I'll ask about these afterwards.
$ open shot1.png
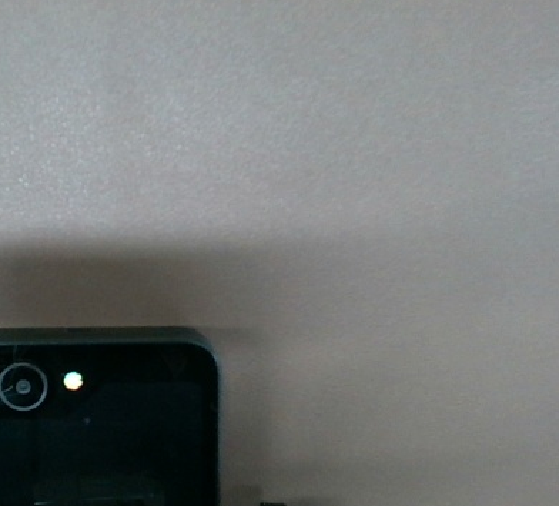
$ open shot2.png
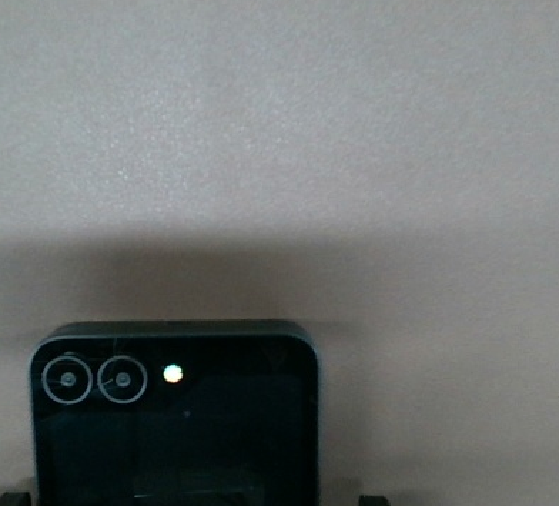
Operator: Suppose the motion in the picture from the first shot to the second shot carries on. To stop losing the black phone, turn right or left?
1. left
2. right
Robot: 2.
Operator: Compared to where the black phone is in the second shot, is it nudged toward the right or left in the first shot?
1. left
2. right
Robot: 1.
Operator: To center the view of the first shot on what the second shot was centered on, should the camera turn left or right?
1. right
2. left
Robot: 2.
